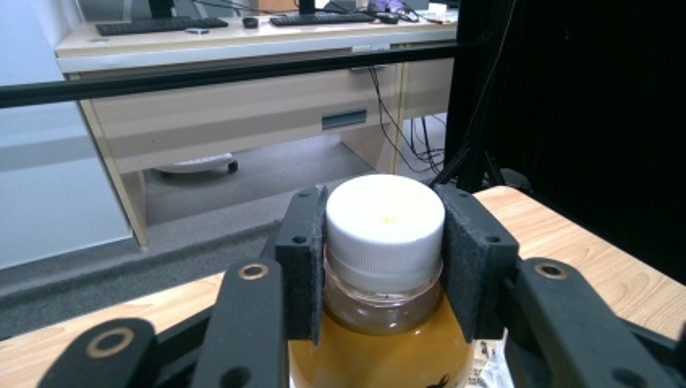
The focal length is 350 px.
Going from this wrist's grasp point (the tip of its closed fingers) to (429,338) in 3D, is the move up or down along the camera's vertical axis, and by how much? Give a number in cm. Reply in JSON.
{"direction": "down", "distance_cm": 2.5}

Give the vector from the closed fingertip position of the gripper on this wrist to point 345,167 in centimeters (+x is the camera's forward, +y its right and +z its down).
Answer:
(180.6, 0.0, -15.5)

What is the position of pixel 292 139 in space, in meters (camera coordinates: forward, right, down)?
(1.466, -0.215, -0.228)

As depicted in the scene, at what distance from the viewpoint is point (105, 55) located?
1.021 metres

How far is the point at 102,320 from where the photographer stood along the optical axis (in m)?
0.381

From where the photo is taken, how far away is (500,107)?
1.412m

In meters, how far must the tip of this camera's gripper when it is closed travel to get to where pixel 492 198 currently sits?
0.539

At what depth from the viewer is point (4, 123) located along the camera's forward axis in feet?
3.271

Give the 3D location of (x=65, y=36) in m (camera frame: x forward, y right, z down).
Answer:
(1.120, -0.894, -0.509)

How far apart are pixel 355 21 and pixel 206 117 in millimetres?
744

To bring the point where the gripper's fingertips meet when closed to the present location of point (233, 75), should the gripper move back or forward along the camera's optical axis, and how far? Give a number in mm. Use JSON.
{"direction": "forward", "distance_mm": 805}

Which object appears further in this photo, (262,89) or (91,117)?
(262,89)

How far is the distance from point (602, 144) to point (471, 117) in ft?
1.499

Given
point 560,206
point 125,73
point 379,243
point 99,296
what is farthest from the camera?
point 560,206

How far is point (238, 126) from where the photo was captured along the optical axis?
134.0 cm

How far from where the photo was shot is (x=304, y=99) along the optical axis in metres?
1.396

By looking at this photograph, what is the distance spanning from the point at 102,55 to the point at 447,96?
1.398m

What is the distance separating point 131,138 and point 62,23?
0.407m

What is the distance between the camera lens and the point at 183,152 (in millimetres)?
1299

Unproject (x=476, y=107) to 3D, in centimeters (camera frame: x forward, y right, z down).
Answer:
(137.6, 52.2, -34.2)

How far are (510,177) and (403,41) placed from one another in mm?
767

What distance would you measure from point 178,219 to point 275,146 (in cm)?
80.2

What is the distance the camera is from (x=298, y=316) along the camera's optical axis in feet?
0.238

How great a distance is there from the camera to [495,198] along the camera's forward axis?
0.594 metres

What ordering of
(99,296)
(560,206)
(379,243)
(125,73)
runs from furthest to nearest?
1. (560,206)
2. (99,296)
3. (125,73)
4. (379,243)

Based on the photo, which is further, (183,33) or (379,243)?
(183,33)

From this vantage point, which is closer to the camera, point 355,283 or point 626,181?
point 355,283
